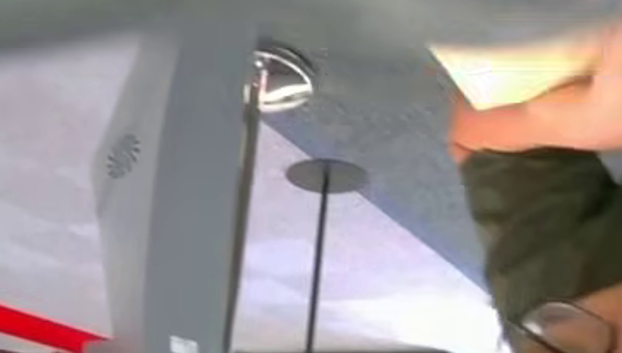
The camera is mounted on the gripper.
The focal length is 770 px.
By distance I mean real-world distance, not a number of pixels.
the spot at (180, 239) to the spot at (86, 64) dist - 76.5 centimetres.
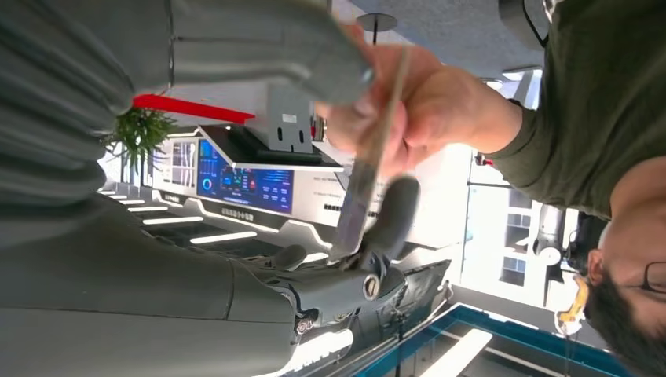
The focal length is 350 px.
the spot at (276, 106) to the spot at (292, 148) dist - 16.3 centimetres.
